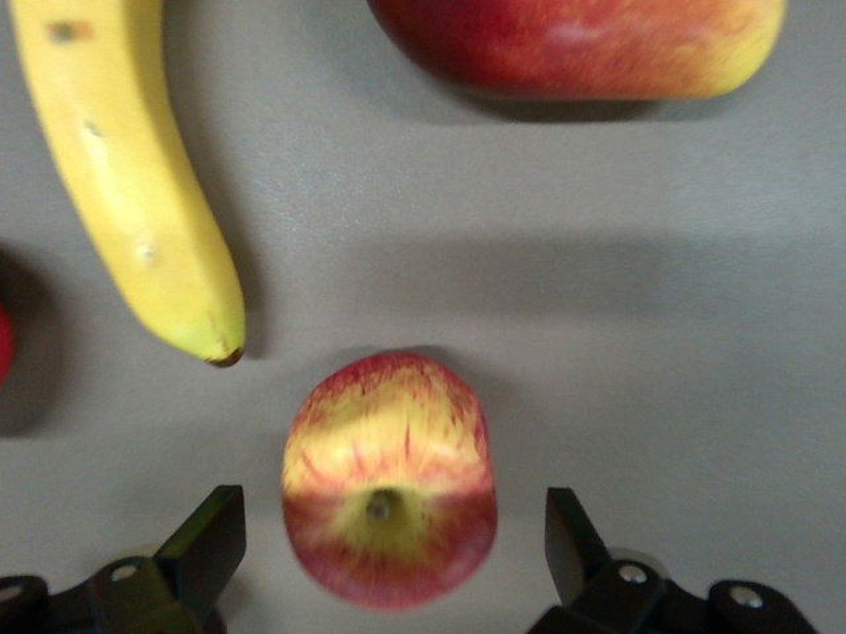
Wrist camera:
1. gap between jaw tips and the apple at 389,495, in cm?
Straight-line range from the fingertips to the apple at 389,495: 2.5 centimetres.
